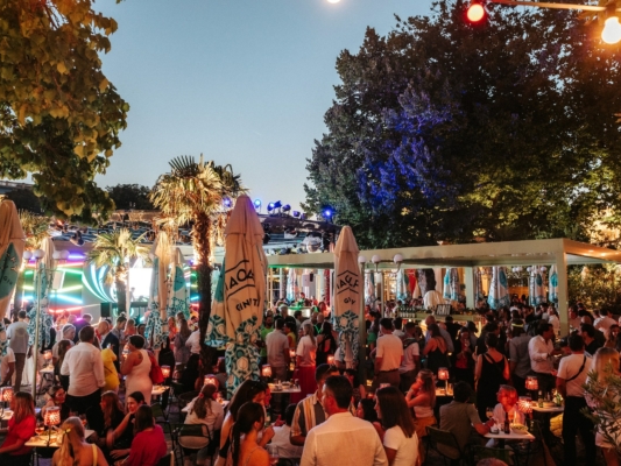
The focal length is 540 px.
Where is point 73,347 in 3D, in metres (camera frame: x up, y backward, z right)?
(-1.59, -7.34, -3.27)

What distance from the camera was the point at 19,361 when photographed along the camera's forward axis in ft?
33.7

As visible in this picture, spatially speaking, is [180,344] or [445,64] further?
[445,64]

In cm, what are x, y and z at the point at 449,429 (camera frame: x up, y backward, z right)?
(-217, -606, 153)

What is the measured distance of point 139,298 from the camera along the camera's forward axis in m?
22.1

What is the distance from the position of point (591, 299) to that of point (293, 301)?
1313cm

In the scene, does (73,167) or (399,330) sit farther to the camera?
(399,330)

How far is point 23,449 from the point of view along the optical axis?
5.41m

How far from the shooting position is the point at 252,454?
389 centimetres

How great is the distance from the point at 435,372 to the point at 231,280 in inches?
172

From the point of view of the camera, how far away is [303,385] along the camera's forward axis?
8925mm

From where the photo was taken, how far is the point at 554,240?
11.4 m

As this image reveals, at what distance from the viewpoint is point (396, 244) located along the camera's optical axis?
69.1 ft

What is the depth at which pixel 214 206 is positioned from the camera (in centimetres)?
1248

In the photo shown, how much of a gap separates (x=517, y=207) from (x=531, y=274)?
113 inches

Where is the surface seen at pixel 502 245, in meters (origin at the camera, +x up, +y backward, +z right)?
(-0.28, -12.52, 4.37)

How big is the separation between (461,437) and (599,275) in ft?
76.9

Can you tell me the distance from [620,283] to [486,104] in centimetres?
1054

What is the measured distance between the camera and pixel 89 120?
16.2 feet

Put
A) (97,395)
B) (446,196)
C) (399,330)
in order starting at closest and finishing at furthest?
(97,395), (399,330), (446,196)

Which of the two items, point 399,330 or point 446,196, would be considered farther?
point 446,196

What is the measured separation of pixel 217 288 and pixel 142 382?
1721 mm

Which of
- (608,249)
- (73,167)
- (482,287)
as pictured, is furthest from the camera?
(482,287)
